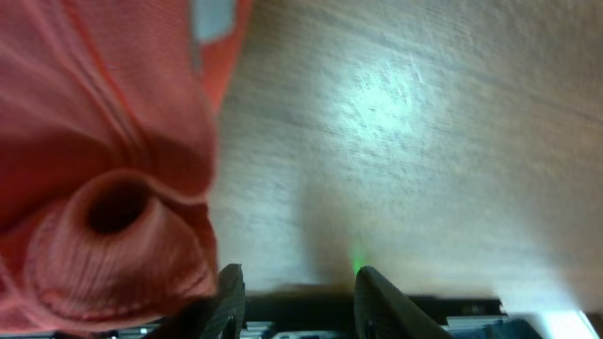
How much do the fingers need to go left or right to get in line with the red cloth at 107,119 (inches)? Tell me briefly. For the red cloth at 107,119: 2.4 in to the left.
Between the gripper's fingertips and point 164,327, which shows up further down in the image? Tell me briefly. In the image, point 164,327 appears further down.
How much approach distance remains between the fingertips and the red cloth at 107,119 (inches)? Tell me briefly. Around 0.9 in forward.
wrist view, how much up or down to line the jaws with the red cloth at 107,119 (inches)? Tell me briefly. Target offset 1.8 in up.
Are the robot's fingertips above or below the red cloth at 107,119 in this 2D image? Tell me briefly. The robot's fingertips appear below the red cloth at 107,119 in the 2D image.
